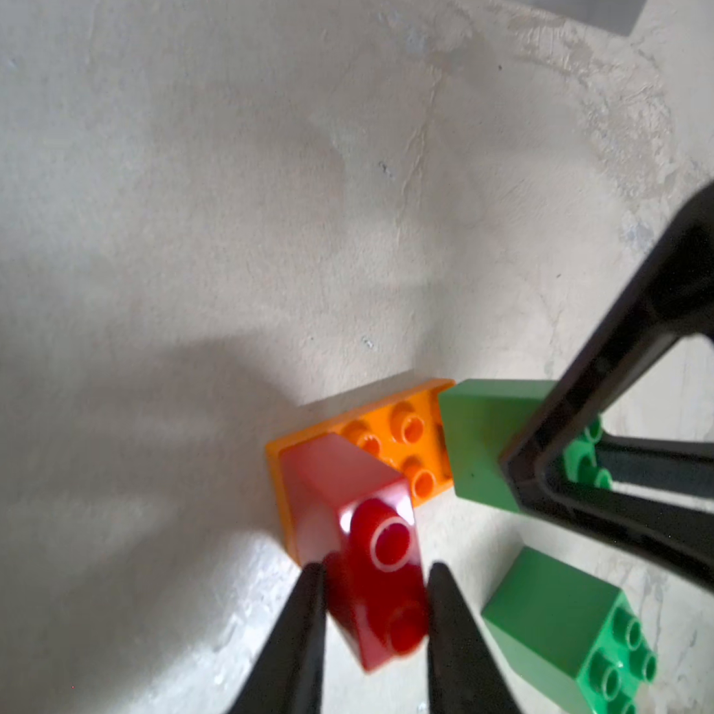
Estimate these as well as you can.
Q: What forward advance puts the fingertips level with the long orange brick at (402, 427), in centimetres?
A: Approx. 4.0 centimetres.
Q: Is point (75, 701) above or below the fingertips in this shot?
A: Point (75, 701) appears below the fingertips in the shot.
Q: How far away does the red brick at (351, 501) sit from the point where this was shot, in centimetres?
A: Roughly 8.3 centimetres.
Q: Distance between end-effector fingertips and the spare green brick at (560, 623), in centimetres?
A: My estimate: 7.8 centimetres.
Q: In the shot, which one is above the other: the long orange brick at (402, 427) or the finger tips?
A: The long orange brick at (402, 427) appears above the finger tips in the shot.
